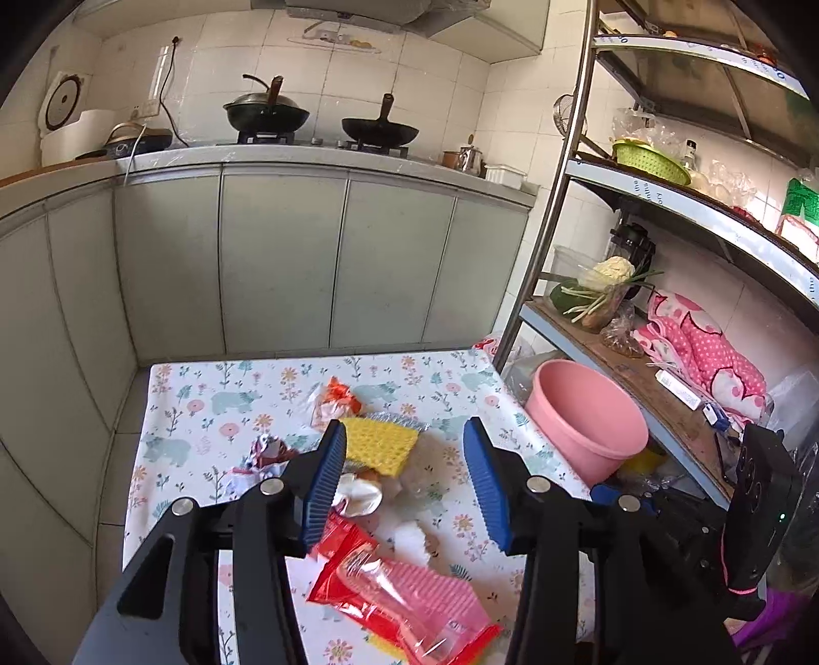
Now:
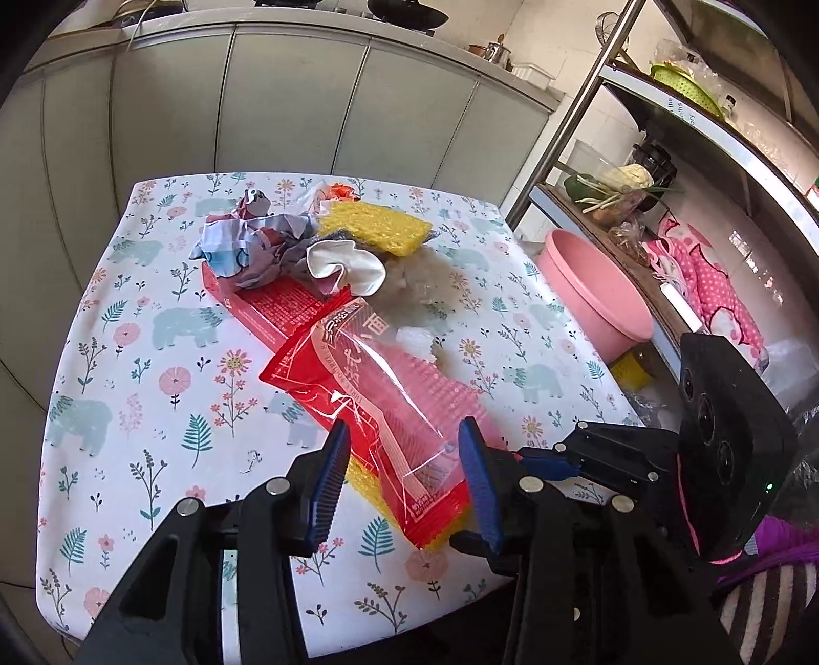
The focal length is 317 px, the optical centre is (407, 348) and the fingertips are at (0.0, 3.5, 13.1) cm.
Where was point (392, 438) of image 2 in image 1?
[410, 633]
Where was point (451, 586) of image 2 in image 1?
out of view
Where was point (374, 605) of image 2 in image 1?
out of view
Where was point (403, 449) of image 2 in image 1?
[418, 639]
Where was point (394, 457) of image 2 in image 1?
[413, 645]
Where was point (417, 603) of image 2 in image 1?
out of view
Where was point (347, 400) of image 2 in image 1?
[373, 608]
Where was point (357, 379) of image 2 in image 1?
[378, 595]
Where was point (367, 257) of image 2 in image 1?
[365, 483]
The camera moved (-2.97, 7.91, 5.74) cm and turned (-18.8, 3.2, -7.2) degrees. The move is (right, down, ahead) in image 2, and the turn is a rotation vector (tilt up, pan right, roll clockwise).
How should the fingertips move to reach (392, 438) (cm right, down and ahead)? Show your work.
In image 1: (410, 633)
Lens distortion: too large to triangulate
Depth ≈ 14.2 cm
Right of the camera ≈ -0.7 cm
Down from the camera ≈ 4.2 cm
Offset = (right, down, depth) − fingertips = (-0.7, 4.2, 14.2) − (0.0, 3.5, 13.1) = (-0.7, 0.7, 1.1) cm
Would the fingertips close on that exact spot? maybe
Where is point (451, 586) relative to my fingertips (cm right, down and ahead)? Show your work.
In image 1: out of view, so can't triangulate
Depth ≈ 13.0 cm
Right of the camera ≈ 2.3 cm
Down from the camera ≈ 12.5 cm
Offset = (right, down, depth) − fingertips = (2.3, 12.5, 13.0) − (0.0, 3.5, 13.1) = (2.3, 9.0, -0.1) cm
Would the fingertips close on that exact spot? no
